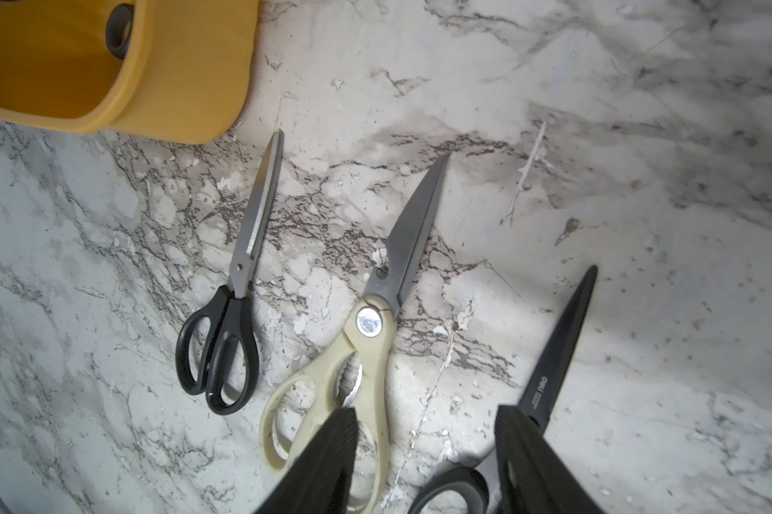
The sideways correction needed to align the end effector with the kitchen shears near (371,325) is 0.023 metres left.
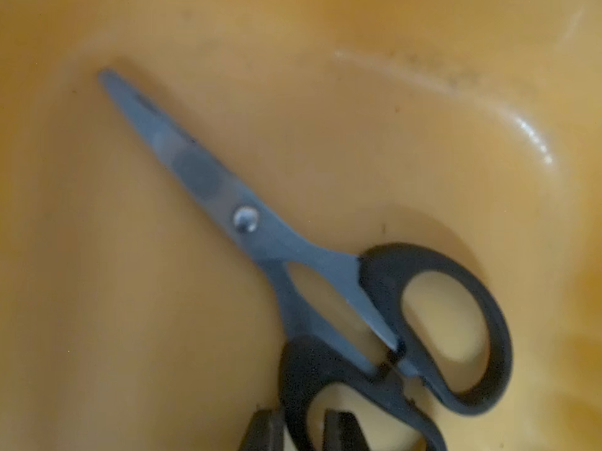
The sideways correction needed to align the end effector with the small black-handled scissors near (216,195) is 0.020 metres left.
